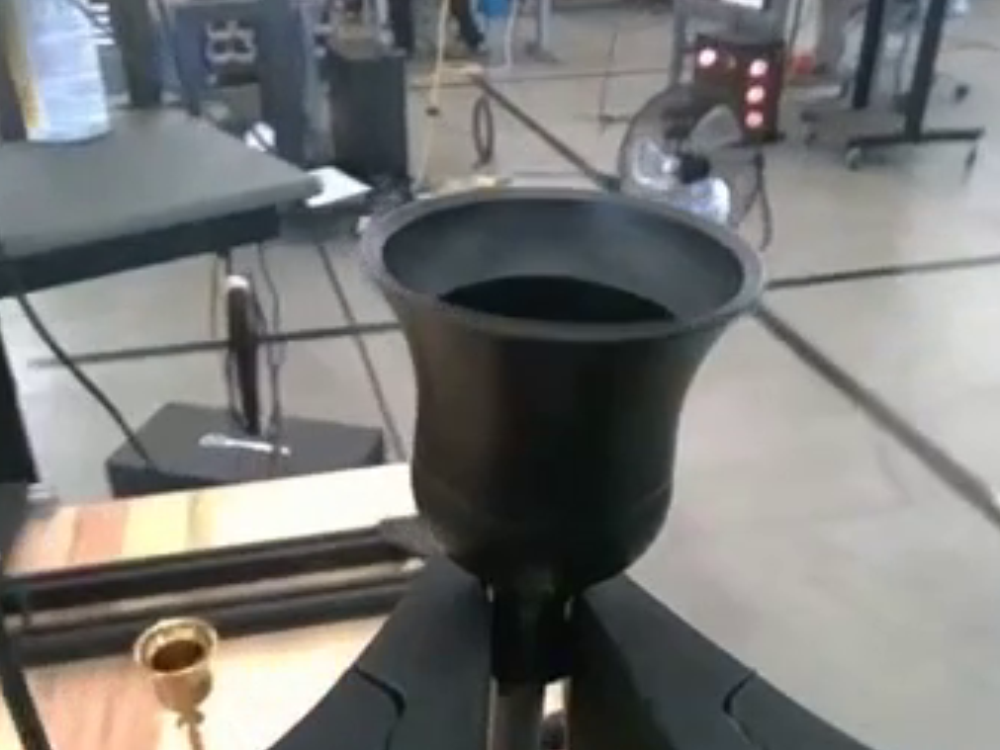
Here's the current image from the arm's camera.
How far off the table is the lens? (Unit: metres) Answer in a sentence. It's 0.443 metres up.
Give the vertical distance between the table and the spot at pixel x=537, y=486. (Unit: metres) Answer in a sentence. It's 0.392 metres up.
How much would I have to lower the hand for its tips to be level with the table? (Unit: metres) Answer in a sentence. I'd estimate 0.367 metres.
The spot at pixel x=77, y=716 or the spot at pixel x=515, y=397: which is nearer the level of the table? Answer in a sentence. It's the spot at pixel x=77, y=716.
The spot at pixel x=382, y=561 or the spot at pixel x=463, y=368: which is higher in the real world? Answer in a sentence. It's the spot at pixel x=463, y=368.
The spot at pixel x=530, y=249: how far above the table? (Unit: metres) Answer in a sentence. Its height is 0.403 metres.
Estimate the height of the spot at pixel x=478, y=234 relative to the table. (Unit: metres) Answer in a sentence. Its height is 0.405 metres.
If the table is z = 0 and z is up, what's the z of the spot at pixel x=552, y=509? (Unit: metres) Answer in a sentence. Its height is 0.390 metres.
